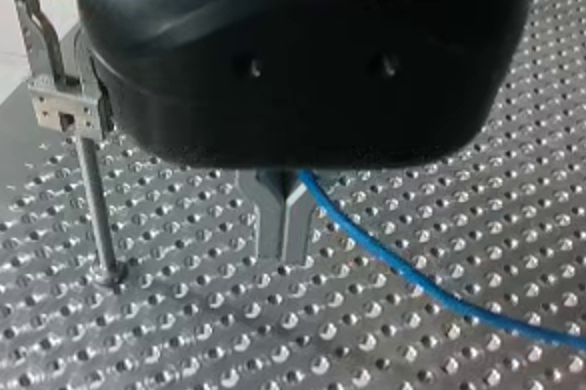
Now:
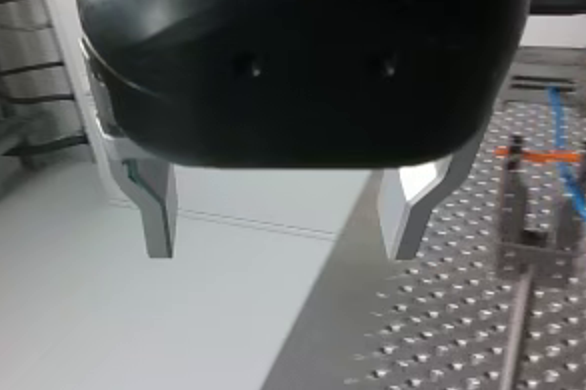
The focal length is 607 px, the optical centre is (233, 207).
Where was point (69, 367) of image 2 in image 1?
out of view
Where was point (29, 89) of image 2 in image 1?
out of view
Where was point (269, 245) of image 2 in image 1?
hidden
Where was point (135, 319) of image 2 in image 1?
out of view
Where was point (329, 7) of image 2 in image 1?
on the gripper
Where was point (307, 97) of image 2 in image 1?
on the gripper
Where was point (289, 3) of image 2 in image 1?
on the gripper
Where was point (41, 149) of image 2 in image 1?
out of view
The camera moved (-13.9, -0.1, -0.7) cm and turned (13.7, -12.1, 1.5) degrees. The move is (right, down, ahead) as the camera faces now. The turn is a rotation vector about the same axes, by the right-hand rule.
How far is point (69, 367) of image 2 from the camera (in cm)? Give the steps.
Match in image 1: out of view, so can't triangulate
Depth by eye ≈ 138.6 cm
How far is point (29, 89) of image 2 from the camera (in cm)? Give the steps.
Match in image 1: out of view, so can't triangulate
Depth by eye ≈ 204.4 cm
